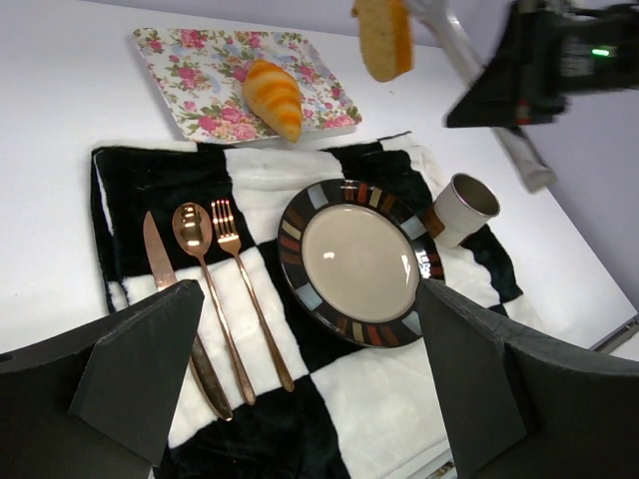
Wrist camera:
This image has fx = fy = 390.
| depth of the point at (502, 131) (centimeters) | 36.0 |
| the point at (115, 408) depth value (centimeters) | 8.8 |
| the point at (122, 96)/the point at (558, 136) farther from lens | point at (558, 136) |
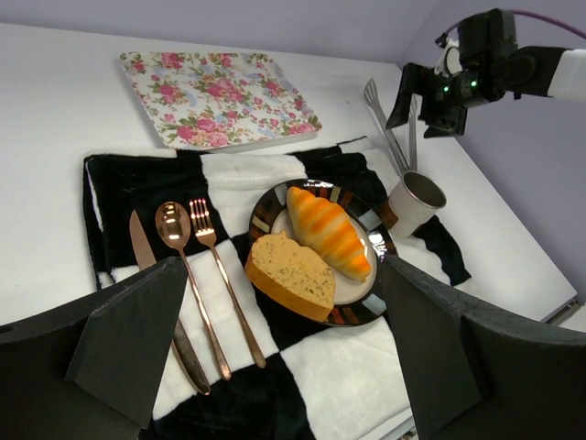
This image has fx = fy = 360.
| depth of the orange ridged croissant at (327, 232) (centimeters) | 45.4 |
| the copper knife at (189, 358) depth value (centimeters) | 35.3 |
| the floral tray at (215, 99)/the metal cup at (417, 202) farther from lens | floral tray |
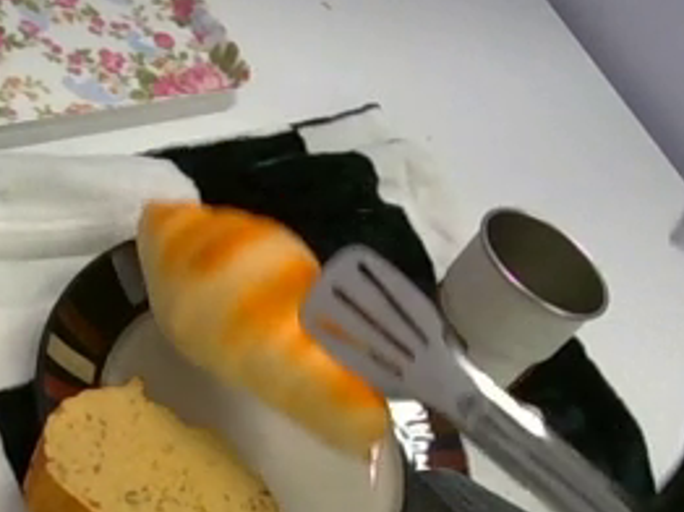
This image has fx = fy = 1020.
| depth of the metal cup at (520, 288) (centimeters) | 52.5 |
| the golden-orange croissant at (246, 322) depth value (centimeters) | 41.3 |
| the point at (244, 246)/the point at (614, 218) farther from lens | point at (614, 218) |
